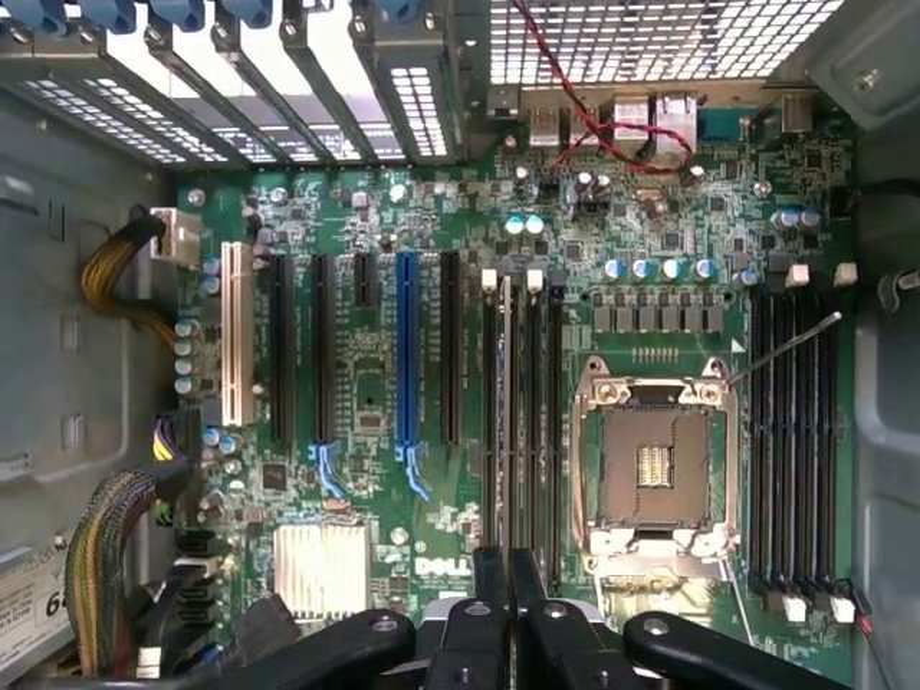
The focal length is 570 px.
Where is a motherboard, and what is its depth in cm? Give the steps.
Location: (439, 362)
Endpoints: (176, 389), (851, 395)
Span in the image = √((851 − 176)² + (395 − 389)²) = 675 px
Physical span ≈ 31.9 cm
Depth = focal length × physical span / span in the image = 570 × 31.9 / 675 = 26.9 cm
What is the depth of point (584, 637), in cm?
9.2
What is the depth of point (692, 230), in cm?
26.6
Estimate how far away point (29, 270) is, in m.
0.20
